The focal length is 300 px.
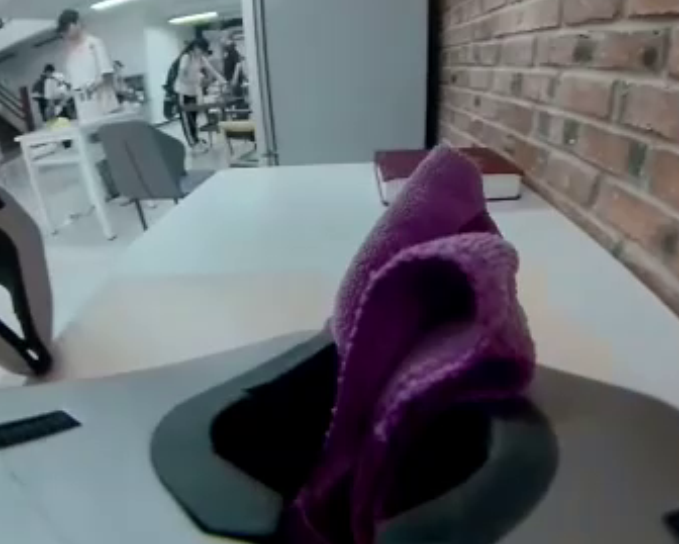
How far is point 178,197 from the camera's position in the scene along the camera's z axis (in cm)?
139.0

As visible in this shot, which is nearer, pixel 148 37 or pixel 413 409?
pixel 413 409

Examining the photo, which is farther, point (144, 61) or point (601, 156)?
point (144, 61)

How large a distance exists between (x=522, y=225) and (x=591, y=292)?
14.2 centimetres

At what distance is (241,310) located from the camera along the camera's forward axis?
0.973ft

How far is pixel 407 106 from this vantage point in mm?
857

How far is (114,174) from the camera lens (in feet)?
4.415

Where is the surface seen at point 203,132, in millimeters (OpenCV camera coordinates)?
(-1770, -1668, 3405)

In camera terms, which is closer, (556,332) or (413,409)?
(413,409)

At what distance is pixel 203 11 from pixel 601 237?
4.821m

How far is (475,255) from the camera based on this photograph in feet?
0.254

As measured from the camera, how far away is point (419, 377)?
0.263 ft

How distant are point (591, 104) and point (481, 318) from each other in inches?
16.25

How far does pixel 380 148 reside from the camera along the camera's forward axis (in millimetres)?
949

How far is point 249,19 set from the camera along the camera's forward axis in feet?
2.242

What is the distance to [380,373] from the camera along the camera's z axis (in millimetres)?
90

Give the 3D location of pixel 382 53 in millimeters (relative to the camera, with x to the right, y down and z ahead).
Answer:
(131, -651, 755)

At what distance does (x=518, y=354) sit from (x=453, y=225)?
48mm

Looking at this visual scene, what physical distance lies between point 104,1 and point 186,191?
454.0 centimetres

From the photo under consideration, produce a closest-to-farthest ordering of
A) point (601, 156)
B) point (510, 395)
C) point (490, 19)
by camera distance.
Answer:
point (510, 395) < point (601, 156) < point (490, 19)

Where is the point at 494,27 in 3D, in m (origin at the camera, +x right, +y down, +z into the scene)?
(0.334, -0.495, 0.456)

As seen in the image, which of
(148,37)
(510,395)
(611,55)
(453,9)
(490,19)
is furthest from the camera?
(148,37)

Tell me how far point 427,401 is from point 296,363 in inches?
1.52
